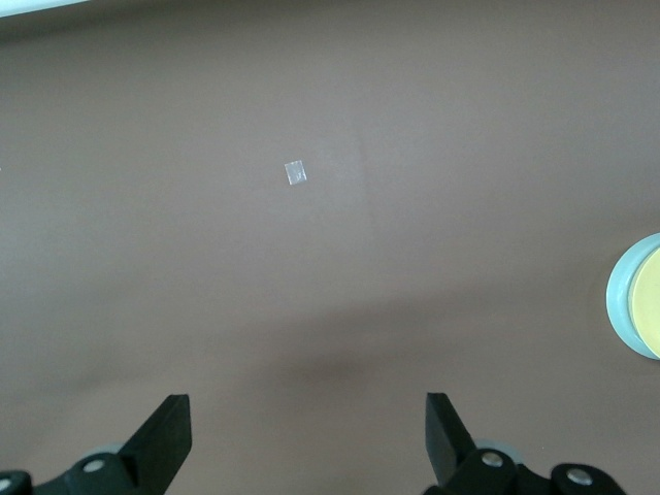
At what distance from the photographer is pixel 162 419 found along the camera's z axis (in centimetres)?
12.9

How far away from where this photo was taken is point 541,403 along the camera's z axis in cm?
55.8

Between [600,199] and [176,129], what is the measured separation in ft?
1.948

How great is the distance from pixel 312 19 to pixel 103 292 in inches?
19.10

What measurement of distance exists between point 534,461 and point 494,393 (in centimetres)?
11.5

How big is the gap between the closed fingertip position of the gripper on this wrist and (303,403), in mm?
435

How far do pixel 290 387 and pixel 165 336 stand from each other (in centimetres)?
19.3

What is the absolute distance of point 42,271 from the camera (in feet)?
1.884

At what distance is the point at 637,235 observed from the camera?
0.543 metres

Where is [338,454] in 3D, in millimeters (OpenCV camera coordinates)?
(8, 291, 572)

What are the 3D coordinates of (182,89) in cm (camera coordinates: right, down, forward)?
(-21.1, -22.7, 55.5)

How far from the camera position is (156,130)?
55.9 cm

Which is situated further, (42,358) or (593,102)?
(42,358)

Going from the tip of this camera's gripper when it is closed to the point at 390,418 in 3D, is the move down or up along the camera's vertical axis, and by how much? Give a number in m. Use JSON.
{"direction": "down", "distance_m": 0.174}

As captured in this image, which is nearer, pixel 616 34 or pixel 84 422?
pixel 616 34

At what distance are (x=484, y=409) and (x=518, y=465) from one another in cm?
51.1

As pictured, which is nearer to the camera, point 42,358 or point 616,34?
point 616,34

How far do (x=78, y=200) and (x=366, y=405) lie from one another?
1.656ft

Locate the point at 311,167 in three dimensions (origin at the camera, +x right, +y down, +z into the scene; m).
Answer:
(-0.029, -0.117, 0.553)

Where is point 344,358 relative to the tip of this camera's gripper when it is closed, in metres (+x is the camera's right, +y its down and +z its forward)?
(0.027, 0.088, 0.400)

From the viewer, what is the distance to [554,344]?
1.818ft

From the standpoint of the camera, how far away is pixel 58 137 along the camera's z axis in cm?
56.4

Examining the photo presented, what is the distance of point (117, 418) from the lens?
0.581 metres

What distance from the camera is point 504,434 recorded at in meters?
0.562

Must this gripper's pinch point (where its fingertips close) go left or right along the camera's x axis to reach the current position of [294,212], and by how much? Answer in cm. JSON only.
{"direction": "left", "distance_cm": 4.4}
